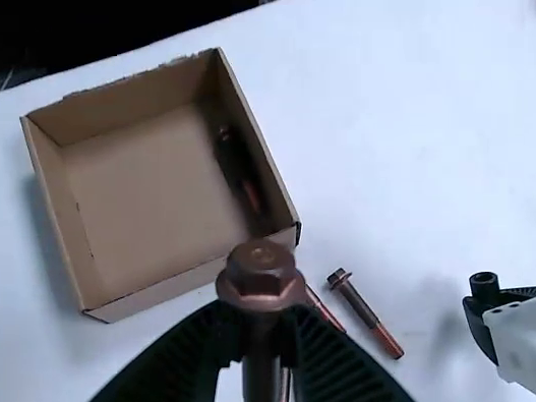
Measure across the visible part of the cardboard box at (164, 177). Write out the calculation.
Physical span ≈ 15.2 cm
Endpoints: (53, 224), (261, 138)
Span in the image = √((261 - 53)² + (224 - 138)²) = 225 px
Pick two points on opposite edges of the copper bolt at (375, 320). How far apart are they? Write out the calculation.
Physical span ≈ 7.3 cm
Endpoints: (333, 273), (403, 351)
Span in the image = √((403 - 333)² + (351 - 273)²) = 105 px
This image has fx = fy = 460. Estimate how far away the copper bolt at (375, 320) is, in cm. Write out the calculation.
Distance from the camera = focal length · physical span / span in the image = 460 · 7.3 / 105 = 32.0 cm
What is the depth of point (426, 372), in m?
0.33
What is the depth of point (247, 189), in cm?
35.5
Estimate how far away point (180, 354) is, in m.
0.11
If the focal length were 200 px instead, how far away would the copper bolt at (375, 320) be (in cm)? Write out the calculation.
Distance from the camera = focal length · physical span / span in the image = 200 · 7.3 / 105 = 13.9 cm
